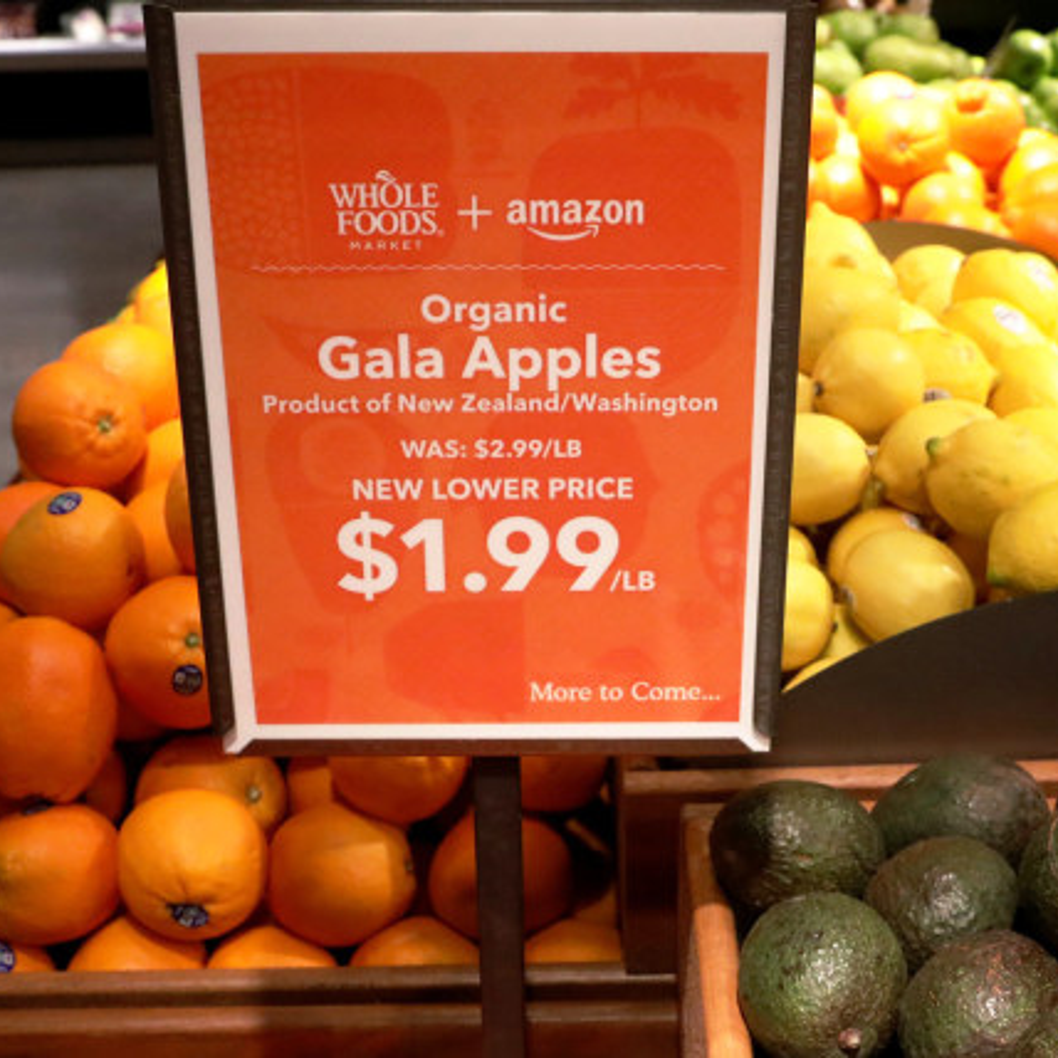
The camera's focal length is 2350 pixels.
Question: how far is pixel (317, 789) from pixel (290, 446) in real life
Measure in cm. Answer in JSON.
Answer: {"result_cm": 39.2}

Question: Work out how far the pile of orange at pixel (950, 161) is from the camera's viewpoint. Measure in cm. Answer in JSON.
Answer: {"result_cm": 198.9}

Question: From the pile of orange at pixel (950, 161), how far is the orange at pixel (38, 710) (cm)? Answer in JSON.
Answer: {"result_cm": 104.9}

